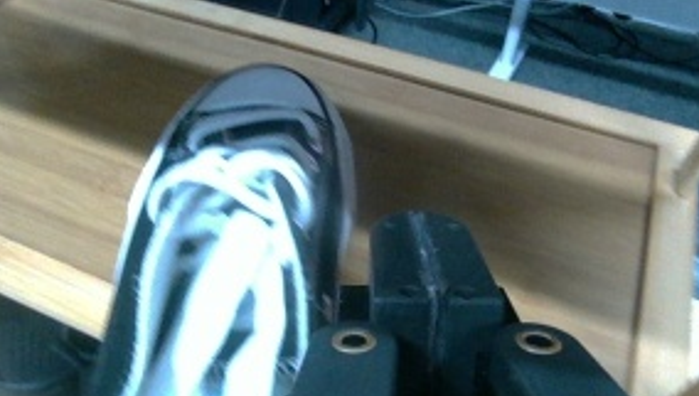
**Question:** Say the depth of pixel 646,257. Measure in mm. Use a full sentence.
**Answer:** The estimated depth of pixel 646,257 from the camera is 231mm.

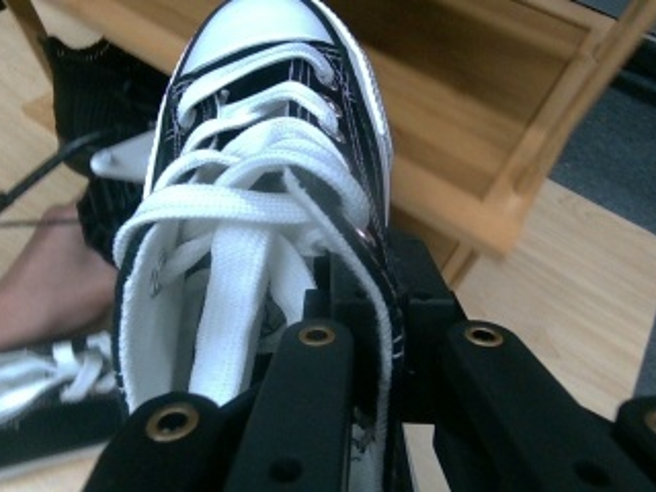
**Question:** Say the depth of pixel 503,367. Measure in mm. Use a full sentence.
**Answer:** The estimated depth of pixel 503,367 from the camera is 64mm.

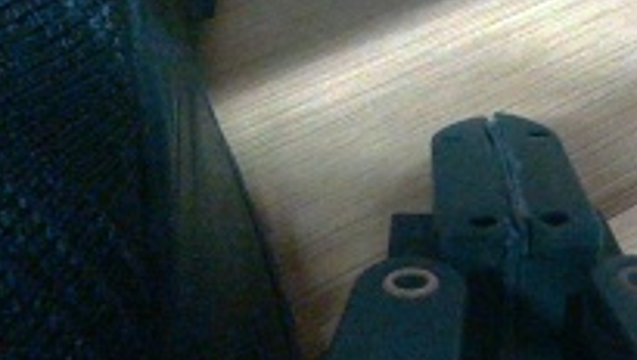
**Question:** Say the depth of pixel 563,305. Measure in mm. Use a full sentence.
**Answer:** The estimated depth of pixel 563,305 from the camera is 74mm.

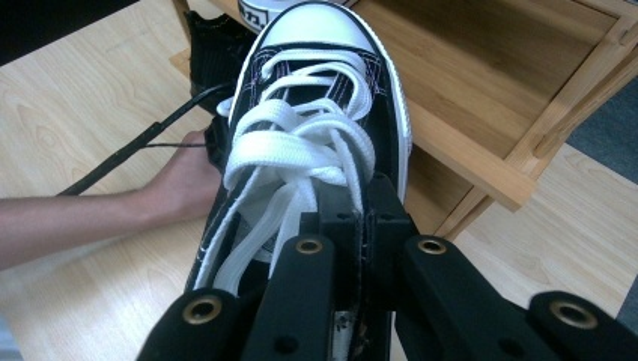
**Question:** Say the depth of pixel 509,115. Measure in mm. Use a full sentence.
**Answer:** The estimated depth of pixel 509,115 from the camera is 210mm.

